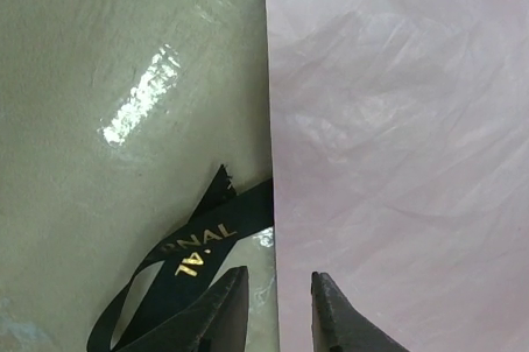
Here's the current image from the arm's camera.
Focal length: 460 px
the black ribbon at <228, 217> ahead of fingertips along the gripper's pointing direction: 53 millimetres.
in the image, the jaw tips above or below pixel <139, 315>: Above.
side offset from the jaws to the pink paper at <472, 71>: Right: 80 millimetres.
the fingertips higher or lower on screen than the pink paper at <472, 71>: Lower.
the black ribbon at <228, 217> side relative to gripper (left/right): Left.
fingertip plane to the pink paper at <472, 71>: 89 millimetres.
